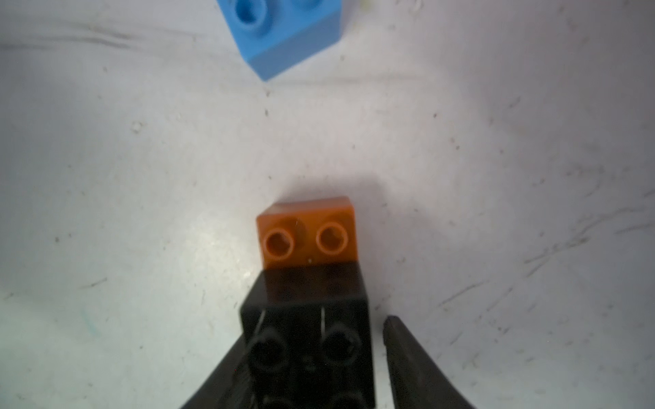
To bring the fingertips to the blue brick at column 280, row 30, the gripper must move 0 inches left, 4 inches up and 1 inch forward.
Right now, the small orange-brown plastic brick at column 305, row 232 is 2 inches from the gripper tips.
